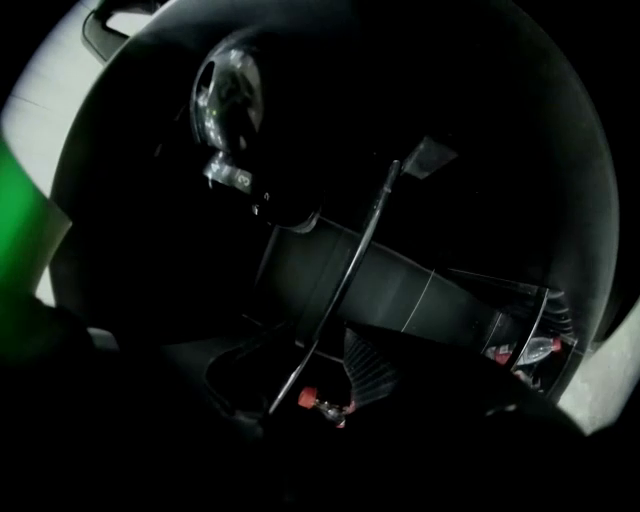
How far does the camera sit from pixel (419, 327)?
0.268 metres
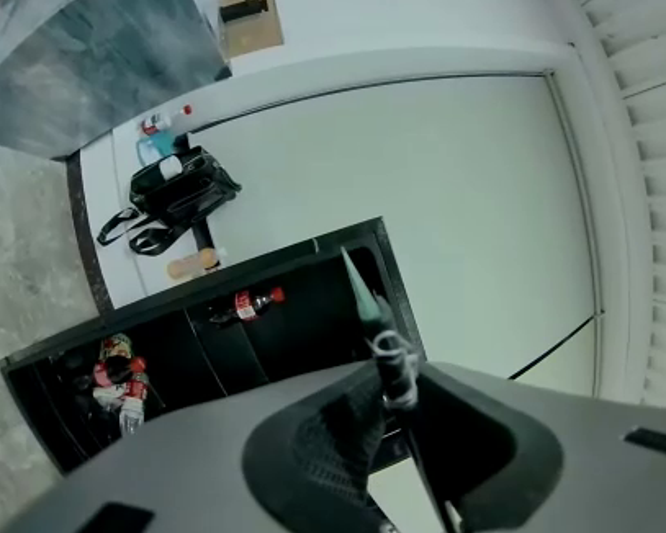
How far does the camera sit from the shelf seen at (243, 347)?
0.676 metres
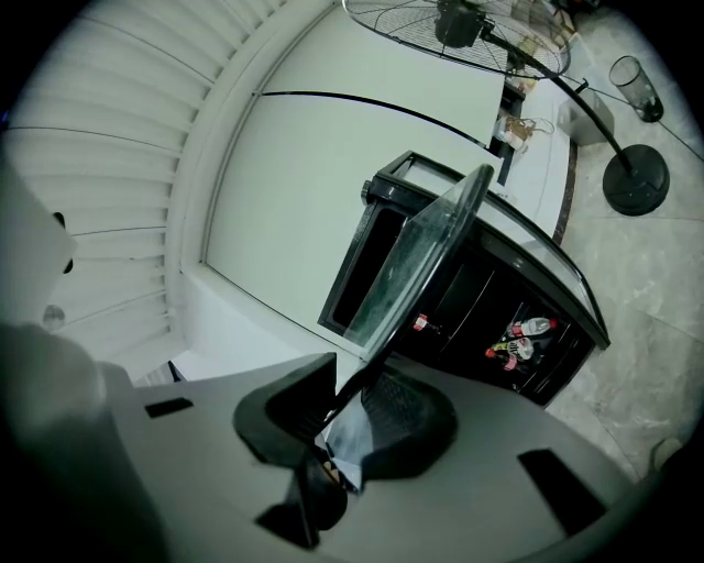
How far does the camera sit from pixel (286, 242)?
1.165 metres
